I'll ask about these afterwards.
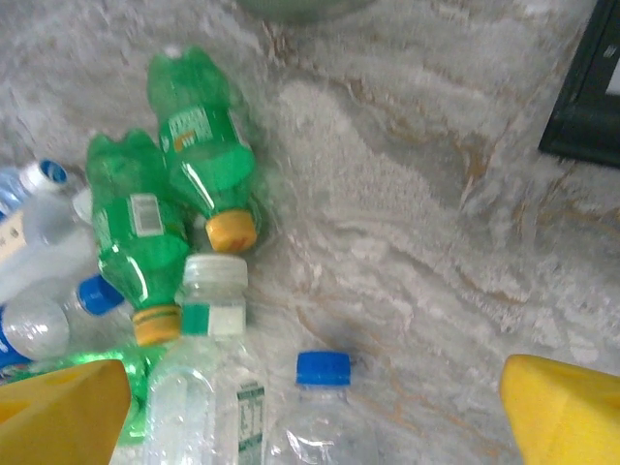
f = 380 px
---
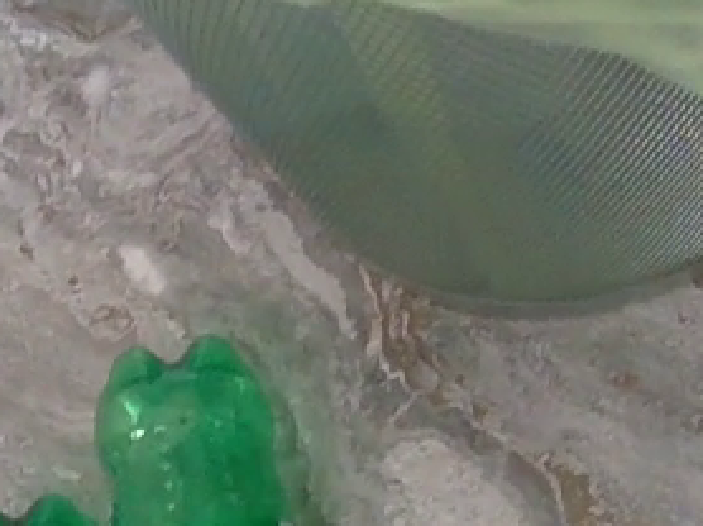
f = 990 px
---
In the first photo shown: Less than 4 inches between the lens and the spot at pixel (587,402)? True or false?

True.

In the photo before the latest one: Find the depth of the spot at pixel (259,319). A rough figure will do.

10 inches.

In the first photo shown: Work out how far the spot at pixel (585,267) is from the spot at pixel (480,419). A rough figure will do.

4 inches.

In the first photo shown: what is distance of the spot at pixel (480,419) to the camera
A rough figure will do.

8 inches.

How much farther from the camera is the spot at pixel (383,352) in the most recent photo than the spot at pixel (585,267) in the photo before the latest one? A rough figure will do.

7 inches.

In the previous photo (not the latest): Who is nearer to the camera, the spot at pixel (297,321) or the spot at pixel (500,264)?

The spot at pixel (500,264).

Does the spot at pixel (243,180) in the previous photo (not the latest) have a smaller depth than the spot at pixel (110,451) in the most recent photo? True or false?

True.

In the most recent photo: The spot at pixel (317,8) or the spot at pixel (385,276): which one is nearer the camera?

The spot at pixel (317,8).

